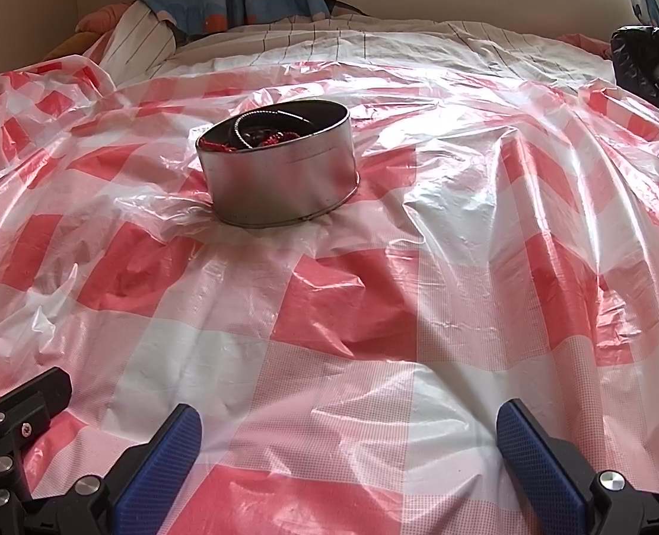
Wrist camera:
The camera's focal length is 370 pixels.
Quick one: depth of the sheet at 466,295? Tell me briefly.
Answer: The distance between the lens and the sheet at 466,295 is 14.1cm.
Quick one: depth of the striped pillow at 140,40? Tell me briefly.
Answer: The distance between the lens and the striped pillow at 140,40 is 62.7cm.
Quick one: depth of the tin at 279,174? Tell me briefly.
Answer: The distance between the lens and the tin at 279,174 is 18.9cm.
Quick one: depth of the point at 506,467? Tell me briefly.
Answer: The distance between the lens and the point at 506,467 is 8.5cm.
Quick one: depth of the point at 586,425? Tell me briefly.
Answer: The distance between the lens and the point at 586,425 is 8.6cm.
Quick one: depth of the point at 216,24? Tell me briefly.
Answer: The distance between the lens and the point at 216,24 is 77.1cm.
